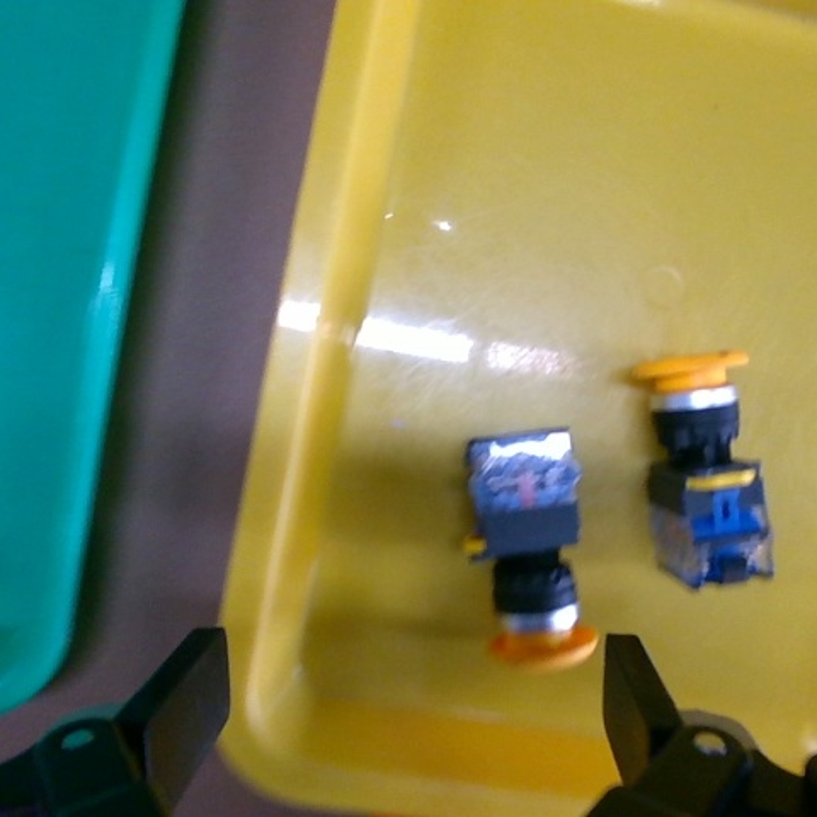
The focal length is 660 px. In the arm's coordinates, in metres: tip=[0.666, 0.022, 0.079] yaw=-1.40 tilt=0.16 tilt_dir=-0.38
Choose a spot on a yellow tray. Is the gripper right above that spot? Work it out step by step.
Yellow tray: pixel (598, 169)
Spot straight below the gripper: (417, 577)
Gap right in the image ≈ 0.069 m
Gap up in the image ≈ 0.152 m
Image right, in the arm's axes = (cos(yaw), sin(yaw)) = (cos(-1.40), sin(-1.40)) = (0.170, -0.985)
Image up, in the arm's axes = (-sin(yaw), cos(yaw)) = (0.985, 0.170)
Move = gap right × image right + gap up × image up = 0.069 × (0.170, -0.985) + 0.152 × (0.985, 0.170) = (0.161, -0.042) m
Goal = tip + move = (0.666, 0.022) + (0.161, -0.042) = (0.827, -0.020) m
Length of the move = √(0.161² + (-0.042)²) = 0.166 m
Lined up (within 0.02 m)? 0.166 ≥ 0.02, so no
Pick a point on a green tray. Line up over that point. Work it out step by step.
Green tray: pixel (19, 341)
Spot straight below the gripper: (417, 577)
Gap right in the image ≈ -0.138 m
Gap up in the image ≈ 0.088 m
Image right, in the arm's axes = (cos(yaw), sin(yaw)) = (cos(-1.40), sin(-1.40)) = (0.170, -0.985)
Image up, in the arm's axes = (-sin(yaw), cos(yaw)) = (0.985, 0.170)
Move = gap right × image right + gap up × image up = -0.138 × (0.170, -0.985) + 0.088 × (0.985, 0.170) = (0.063, 0.151) m
Goal = tip + move = (0.666, 0.022) + (0.063, 0.151) = (0.729, 0.173) m
Length of the move = √(0.063² + 0.151²) = 0.164 m
Lined up already (within 0.02 m)? 0.164 ≥ 0.02, so no
